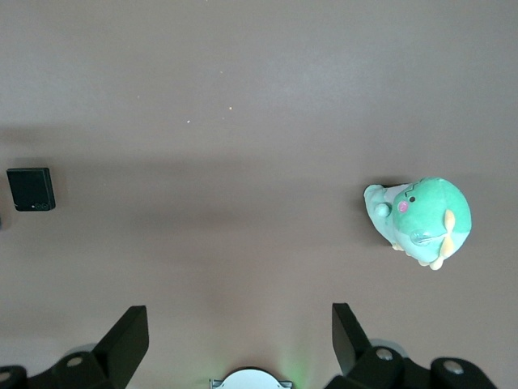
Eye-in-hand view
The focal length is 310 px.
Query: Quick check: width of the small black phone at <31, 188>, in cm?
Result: 7.6 cm
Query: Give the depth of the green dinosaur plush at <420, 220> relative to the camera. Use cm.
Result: 42.9 cm
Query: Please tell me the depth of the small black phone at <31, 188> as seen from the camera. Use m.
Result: 0.589 m
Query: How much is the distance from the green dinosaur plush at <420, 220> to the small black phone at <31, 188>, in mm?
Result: 677 mm
